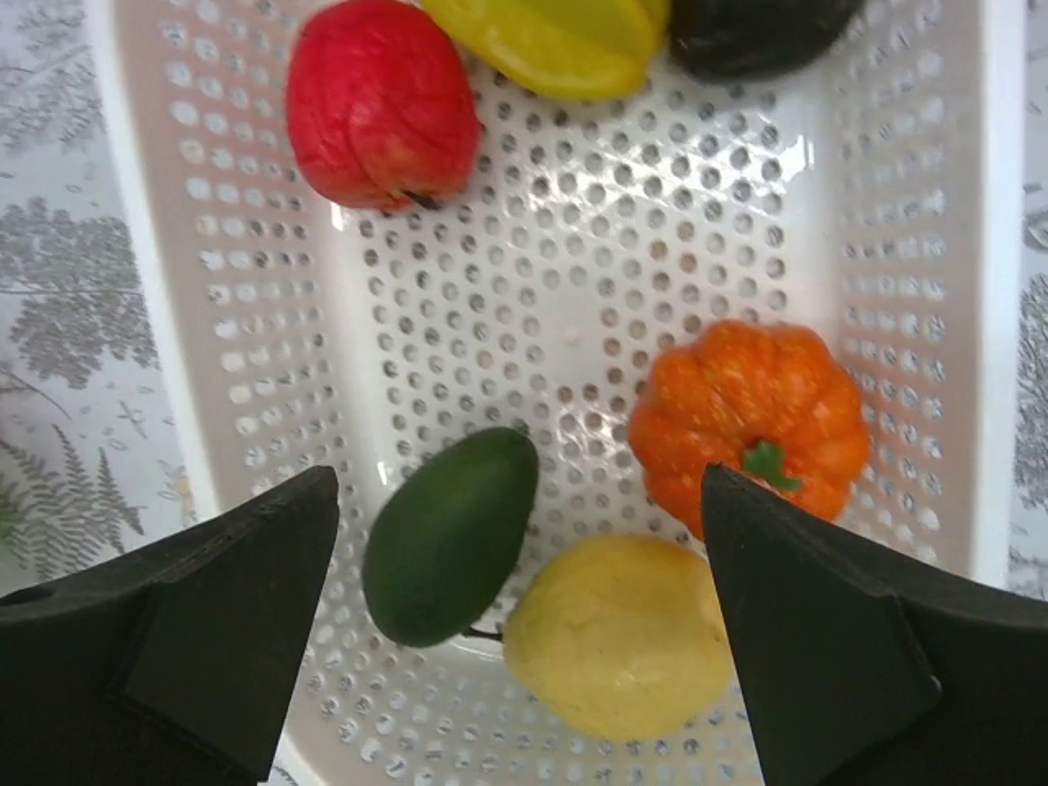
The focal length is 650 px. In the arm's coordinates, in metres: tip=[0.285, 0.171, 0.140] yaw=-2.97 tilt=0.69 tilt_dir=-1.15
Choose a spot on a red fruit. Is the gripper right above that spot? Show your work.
Red fruit: pixel (383, 126)
Going straight down, the gripper lands at: (581, 386)
Error right in the image ≈ -0.054 m
Error up in the image ≈ 0.091 m
Image right, in the arm's axes = (cos(yaw), sin(yaw)) = (cos(-2.97), sin(-2.97)) = (-0.985, -0.171)
Image up, in the arm's axes = (-sin(yaw), cos(yaw)) = (0.171, -0.985)
Move = error right × image right + error up × image up = -0.054 × (-0.985, -0.171) + 0.091 × (0.171, -0.985) = (0.069, -0.080) m
Target = tip + move = (0.285, 0.171) + (0.069, -0.080) = (0.354, 0.091) m
Distance to move = √(0.069² + (-0.080)²) = 0.106 m
Lined up (within 0.02 m)? 0.106 ≥ 0.02, so no
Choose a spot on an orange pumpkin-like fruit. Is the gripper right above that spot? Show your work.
Orange pumpkin-like fruit: pixel (755, 400)
Going straight down, the gripper lands at: (581, 386)
Error right in the image ≈ 0.061 m
Error up in the image ≈ 0.009 m (measured in the arm's xy plane; from this camera angle, the point appears below the landing spot)
Image right, in the arm's axes = (cos(yaw), sin(yaw)) = (cos(-2.97), sin(-2.97)) = (-0.985, -0.171)
Image up, in the arm's axes = (-sin(yaw), cos(yaw)) = (0.171, -0.985)
Move = error right × image right + error up × image up = 0.061 × (-0.985, -0.171) + 0.009 × (0.171, -0.985) = (-0.059, -0.019) m
Target = tip + move = (0.285, 0.171) + (-0.059, -0.019) = (0.226, 0.152) m
Distance to move = √((-0.059)² + (-0.019)²) = 0.062 m
Lined up (within 0.02 m)? 0.062 ≥ 0.02, so no
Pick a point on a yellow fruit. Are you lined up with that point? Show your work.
Yellow fruit: pixel (616, 639)
Going straight down, the gripper lands at: (581, 386)
Error right in the image ≈ 0.021 m
Error up in the image ≈ -0.073 m
Image right, in the arm's axes = (cos(yaw), sin(yaw)) = (cos(-2.97), sin(-2.97)) = (-0.985, -0.171)
Image up, in the arm's axes = (-sin(yaw), cos(yaw)) = (0.171, -0.985)
Move = error right × image right + error up × image up = 0.021 × (-0.985, -0.171) + (-0.073) × (0.171, -0.985) = (-0.033, 0.068) m
Target = tip + move = (0.285, 0.171) + (-0.033, 0.068) = (0.252, 0.239) m
Distance to move = √((-0.033)² + 0.068²) = 0.076 m
Lined up (within 0.02 m)? 0.076 ≥ 0.02, so no
